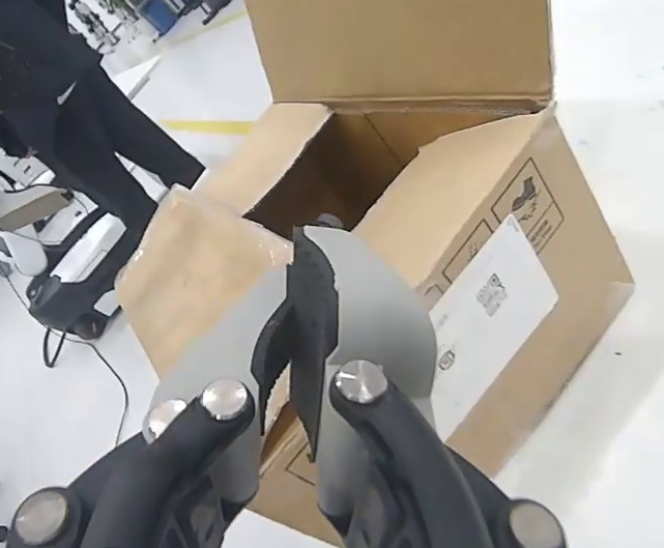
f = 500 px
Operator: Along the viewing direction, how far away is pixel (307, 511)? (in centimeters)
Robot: ~25.4 centimeters
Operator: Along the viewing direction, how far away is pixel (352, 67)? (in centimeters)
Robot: ~33.9 centimeters
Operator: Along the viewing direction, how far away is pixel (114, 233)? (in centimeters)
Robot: ~222.7 centimeters
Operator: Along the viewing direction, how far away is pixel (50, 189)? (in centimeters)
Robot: ~28.2 centimeters
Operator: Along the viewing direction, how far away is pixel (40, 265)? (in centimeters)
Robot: ~223.5 centimeters
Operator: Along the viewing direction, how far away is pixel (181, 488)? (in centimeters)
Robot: ~7.2 centimeters
